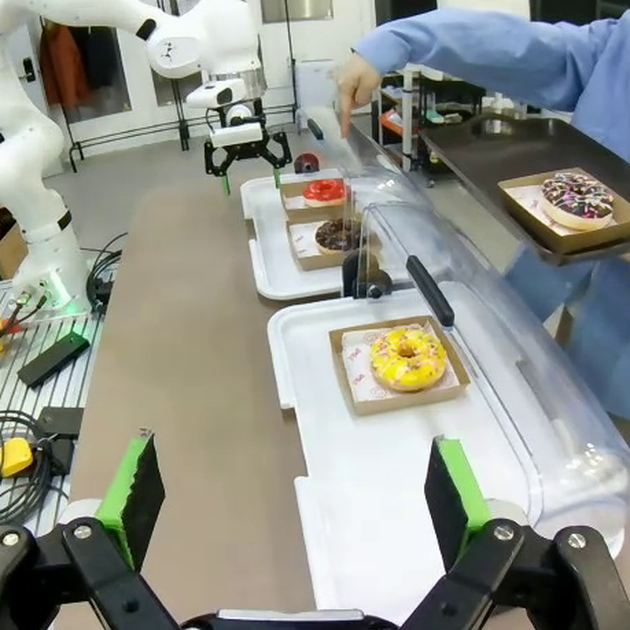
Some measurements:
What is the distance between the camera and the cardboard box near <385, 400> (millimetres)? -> Approximately 548 millimetres.
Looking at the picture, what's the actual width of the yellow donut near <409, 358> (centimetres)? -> Approximately 9.0 centimetres.
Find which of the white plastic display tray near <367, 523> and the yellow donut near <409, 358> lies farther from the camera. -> The yellow donut.
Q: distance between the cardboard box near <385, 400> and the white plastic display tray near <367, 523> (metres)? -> Approximately 0.149 metres.
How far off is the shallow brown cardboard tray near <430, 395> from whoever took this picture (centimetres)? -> Approximately 54.8 centimetres.
